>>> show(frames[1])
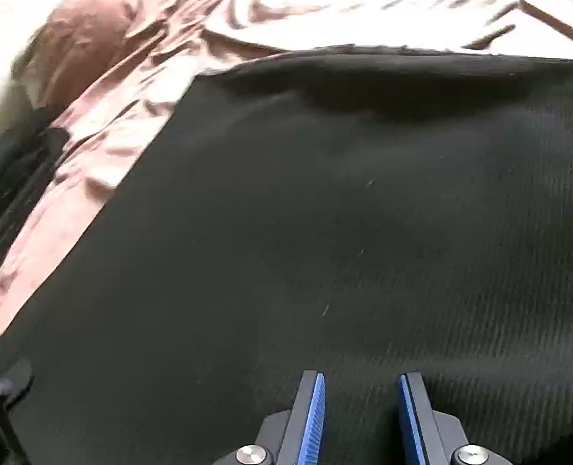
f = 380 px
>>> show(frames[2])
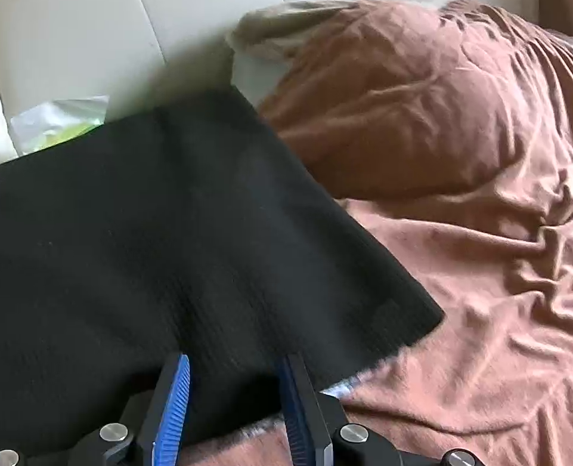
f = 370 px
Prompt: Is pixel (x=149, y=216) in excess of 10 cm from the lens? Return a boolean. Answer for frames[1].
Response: true

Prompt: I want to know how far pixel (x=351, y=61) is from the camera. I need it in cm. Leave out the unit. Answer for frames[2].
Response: 29.8

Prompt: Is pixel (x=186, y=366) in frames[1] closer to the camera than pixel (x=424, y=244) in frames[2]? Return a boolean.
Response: true

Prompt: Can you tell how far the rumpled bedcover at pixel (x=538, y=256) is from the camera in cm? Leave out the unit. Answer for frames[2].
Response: 24.3

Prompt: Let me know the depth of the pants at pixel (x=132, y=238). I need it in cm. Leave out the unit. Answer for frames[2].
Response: 15.1

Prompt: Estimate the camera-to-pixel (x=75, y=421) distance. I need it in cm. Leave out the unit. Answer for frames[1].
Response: 17.3

